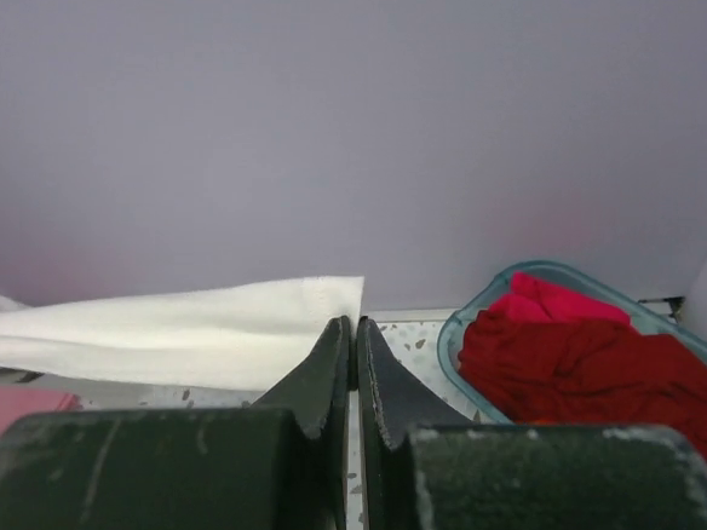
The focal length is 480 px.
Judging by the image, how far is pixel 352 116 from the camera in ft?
1.820

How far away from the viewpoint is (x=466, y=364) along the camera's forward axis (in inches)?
24.24

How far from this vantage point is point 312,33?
49.1 cm

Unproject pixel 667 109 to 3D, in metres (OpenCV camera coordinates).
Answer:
(0.334, -0.166, 0.500)

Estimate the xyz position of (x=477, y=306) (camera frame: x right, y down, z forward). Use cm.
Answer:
(17.8, 6.0, 68.0)

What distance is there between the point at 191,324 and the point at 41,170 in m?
0.660

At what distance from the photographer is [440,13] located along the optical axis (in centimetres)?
46.1

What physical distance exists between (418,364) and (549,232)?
27.0 centimetres

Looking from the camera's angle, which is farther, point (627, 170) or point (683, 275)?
point (683, 275)

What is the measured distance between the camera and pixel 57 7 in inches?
19.82

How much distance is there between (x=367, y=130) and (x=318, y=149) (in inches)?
2.67

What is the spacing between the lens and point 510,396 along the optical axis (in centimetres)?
58.4

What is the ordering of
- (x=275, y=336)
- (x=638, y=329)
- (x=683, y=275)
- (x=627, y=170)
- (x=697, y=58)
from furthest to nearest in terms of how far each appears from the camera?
(x=683, y=275), (x=638, y=329), (x=627, y=170), (x=697, y=58), (x=275, y=336)

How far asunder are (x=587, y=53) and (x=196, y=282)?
26.05 inches

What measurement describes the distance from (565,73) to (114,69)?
1.626 ft

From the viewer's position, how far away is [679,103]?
494 mm

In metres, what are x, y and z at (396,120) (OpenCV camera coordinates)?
(0.049, -0.167, 0.551)

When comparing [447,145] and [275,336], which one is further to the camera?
[447,145]

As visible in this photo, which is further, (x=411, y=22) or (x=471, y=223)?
(x=471, y=223)

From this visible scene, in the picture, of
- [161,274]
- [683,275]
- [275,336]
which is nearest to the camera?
[275,336]

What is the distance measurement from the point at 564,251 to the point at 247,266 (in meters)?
0.486

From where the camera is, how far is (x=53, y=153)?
645 millimetres

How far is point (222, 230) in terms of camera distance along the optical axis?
28.37 inches
